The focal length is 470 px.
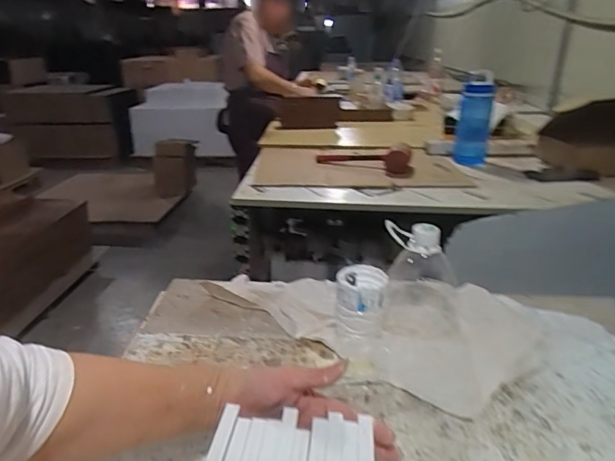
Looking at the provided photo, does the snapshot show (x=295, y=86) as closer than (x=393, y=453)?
No

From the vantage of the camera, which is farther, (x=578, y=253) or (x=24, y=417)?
(x=578, y=253)

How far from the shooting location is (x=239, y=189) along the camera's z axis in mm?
1332

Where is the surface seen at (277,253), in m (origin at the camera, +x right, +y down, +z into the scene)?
(-0.112, 0.083, 1.700)

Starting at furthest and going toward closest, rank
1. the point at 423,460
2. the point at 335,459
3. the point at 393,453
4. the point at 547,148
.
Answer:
the point at 547,148, the point at 423,460, the point at 393,453, the point at 335,459

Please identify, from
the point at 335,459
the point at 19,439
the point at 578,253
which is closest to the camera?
the point at 19,439

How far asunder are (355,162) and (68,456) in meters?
1.349

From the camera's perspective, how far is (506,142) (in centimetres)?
165.6

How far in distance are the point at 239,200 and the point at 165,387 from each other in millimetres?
943

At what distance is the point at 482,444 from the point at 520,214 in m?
0.822

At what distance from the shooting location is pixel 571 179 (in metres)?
1.422

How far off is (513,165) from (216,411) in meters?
1.486

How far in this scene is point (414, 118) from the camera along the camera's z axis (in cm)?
225.8

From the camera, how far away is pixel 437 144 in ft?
5.671

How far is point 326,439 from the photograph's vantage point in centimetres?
37.7

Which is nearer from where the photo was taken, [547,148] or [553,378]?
[553,378]

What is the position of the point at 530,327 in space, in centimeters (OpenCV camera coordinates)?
(29.3, 12.8, 64.4)

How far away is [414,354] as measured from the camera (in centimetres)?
60.9

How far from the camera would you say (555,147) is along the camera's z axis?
151.2 cm

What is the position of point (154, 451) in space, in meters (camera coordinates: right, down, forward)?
(-0.150, 0.217, 0.452)

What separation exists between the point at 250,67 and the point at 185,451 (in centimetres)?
205.1

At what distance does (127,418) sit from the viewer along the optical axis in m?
0.356

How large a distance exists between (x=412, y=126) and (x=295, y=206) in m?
1.159
